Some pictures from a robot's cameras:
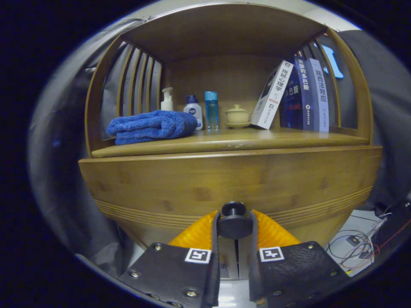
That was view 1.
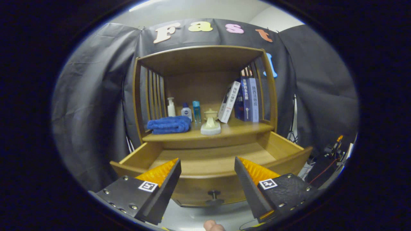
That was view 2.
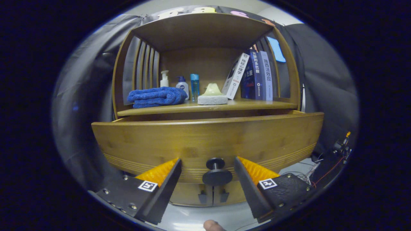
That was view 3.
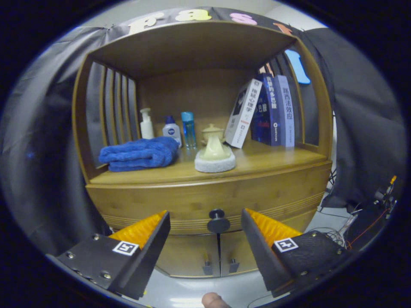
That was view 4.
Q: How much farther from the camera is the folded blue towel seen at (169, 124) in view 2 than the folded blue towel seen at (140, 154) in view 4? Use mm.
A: 130 mm.
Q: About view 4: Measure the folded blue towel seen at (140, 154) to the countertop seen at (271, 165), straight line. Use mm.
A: 259 mm.
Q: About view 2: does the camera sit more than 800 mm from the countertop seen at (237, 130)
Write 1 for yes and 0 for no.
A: 0
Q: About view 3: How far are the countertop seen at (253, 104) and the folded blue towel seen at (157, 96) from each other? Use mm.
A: 262 mm.
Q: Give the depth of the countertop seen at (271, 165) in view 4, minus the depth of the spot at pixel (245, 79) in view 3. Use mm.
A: -219 mm.
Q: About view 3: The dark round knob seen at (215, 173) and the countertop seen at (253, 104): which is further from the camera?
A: The countertop.
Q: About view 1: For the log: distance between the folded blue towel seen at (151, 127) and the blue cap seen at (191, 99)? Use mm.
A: 252 mm.
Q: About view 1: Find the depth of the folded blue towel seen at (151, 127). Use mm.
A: 238 mm.
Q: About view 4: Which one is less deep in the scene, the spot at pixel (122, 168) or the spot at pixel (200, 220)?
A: The spot at pixel (200, 220).
